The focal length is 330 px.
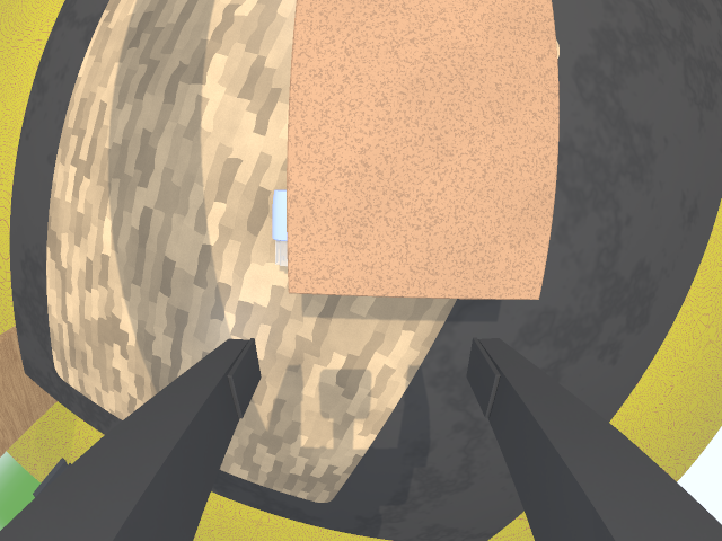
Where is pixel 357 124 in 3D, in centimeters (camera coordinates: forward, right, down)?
(12.9, -0.2, -6.2)

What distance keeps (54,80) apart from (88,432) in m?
2.54

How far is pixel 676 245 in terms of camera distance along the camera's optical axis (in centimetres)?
18.9

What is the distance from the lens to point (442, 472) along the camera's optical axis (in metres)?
0.25

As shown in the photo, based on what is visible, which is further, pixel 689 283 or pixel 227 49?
pixel 689 283

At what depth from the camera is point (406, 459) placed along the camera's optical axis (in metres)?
0.25

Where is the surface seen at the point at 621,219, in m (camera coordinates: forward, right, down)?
(0.185, 0.192, -0.038)

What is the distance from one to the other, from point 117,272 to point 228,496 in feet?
0.85

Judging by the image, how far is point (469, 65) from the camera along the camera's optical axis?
0.392ft

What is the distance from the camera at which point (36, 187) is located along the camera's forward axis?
17.9 cm

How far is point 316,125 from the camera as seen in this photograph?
0.423ft

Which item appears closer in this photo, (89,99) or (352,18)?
(352,18)

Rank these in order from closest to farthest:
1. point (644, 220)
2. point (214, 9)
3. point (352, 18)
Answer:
point (352, 18), point (214, 9), point (644, 220)

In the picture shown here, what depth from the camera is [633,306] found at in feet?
0.67

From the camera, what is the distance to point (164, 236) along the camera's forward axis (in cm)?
19.1

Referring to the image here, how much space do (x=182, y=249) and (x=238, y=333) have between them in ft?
0.23

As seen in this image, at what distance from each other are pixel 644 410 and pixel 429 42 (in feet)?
8.19
